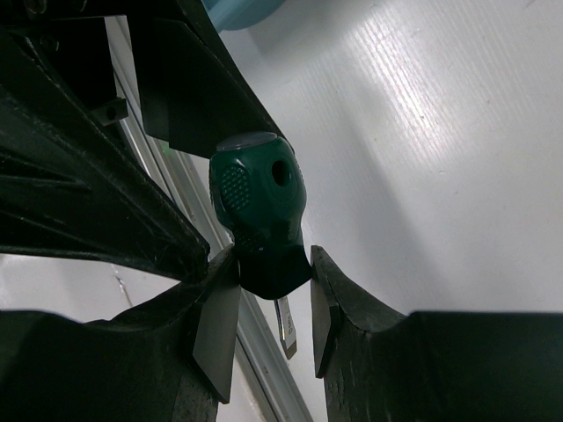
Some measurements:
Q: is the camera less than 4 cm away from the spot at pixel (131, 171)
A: no
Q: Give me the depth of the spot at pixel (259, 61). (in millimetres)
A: 389 mm
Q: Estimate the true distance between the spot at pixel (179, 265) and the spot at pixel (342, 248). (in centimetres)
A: 29.6 cm
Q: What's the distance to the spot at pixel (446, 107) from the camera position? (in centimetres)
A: 31.9 cm
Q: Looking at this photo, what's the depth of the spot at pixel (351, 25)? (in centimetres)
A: 34.5 cm
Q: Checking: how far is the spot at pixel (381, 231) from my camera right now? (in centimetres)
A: 35.6 cm
